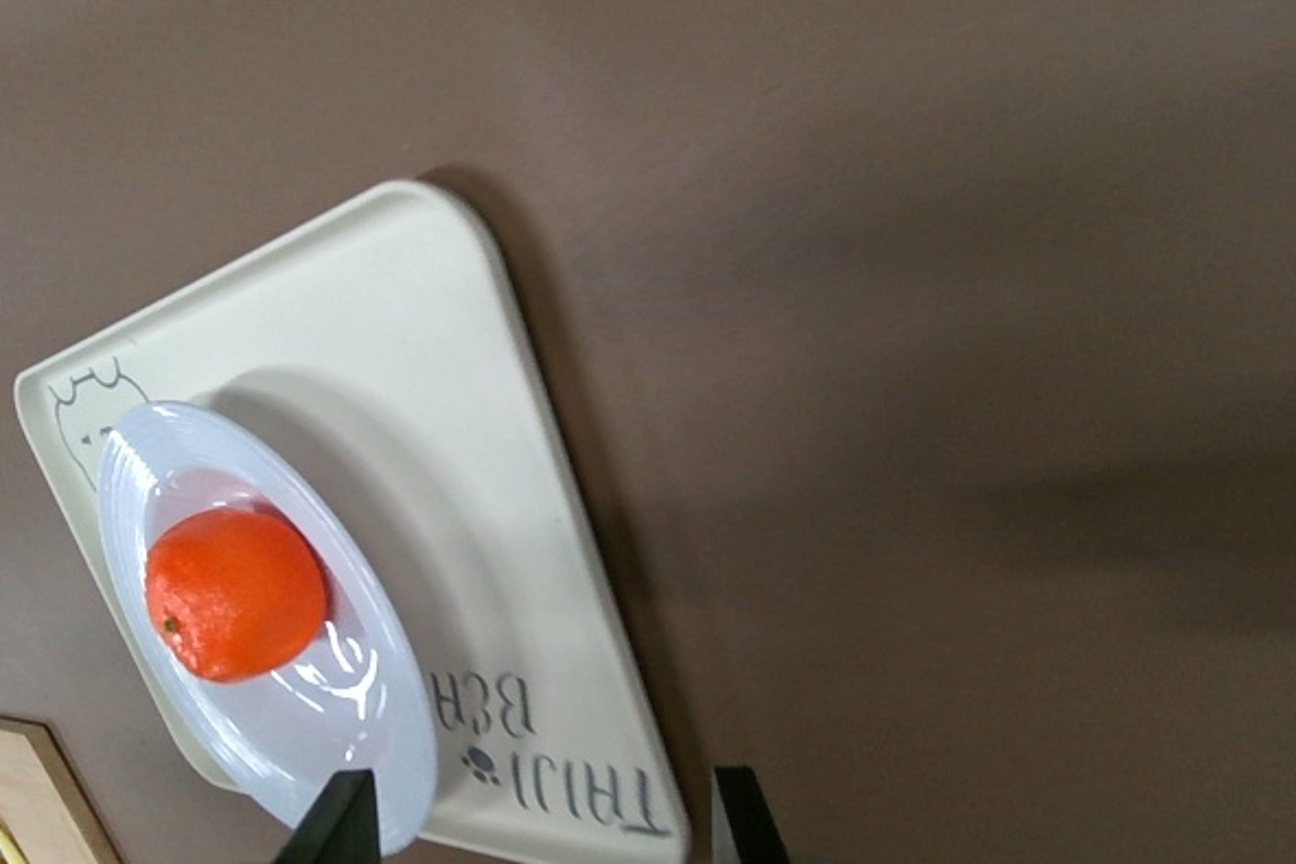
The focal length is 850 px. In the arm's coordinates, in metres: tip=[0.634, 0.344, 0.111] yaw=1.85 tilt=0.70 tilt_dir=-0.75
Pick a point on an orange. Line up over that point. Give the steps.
Orange: pixel (237, 591)
Where the gripper would land: (782, 559)
Error right in the picture ≈ -0.205 m
Error up in the picture ≈ -0.058 m
Picture right, in the arm's axes = (cos(yaw), sin(yaw)) = (cos(1.85), sin(1.85)) = (-0.276, 0.961)
Picture up, in the arm's axes = (-sin(yaw), cos(yaw)) = (-0.961, -0.276)
Move = error right × picture right + error up × picture up = -0.205 × (-0.276, 0.961) + (-0.058) × (-0.961, -0.276) = (0.112, -0.181) m
New position = tip + move = (0.634, 0.344) + (0.112, -0.181) = (0.746, 0.163) m
Distance to move = √(0.112² + (-0.181)²) = 0.213 m
Lined up already (within 0.02 m)? 0.213 ≥ 0.02, so no
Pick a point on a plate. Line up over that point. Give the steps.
Plate: pixel (340, 707)
Where the gripper would land: (782, 559)
Error right in the picture ≈ -0.215 m
Error up in the picture ≈ -0.152 m
Picture right, in the arm's axes = (cos(yaw), sin(yaw)) = (cos(1.85), sin(1.85)) = (-0.276, 0.961)
Picture up, in the arm's axes = (-sin(yaw), cos(yaw)) = (-0.961, -0.276)
Move = error right × picture right + error up × picture up = -0.215 × (-0.276, 0.961) + (-0.152) × (-0.961, -0.276) = (0.205, -0.165) m
New position = tip + move = (0.634, 0.344) + (0.205, -0.165) = (0.839, 0.179) m
Distance to move = √(0.205² + (-0.165)²) = 0.263 m
Lined up already (within 0.02 m)? 0.263 ≥ 0.02, so no
